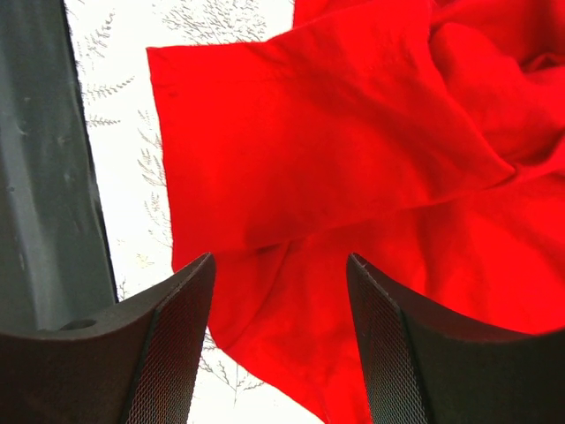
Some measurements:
Forward gap along the approach axis between gripper tips and the red cloth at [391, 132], in inches?
Answer:
Approximately 1.4 inches
how far left or right do the fingers have to go to be in line with the red cloth
Give it in inches.
Answer:
1.8 inches right
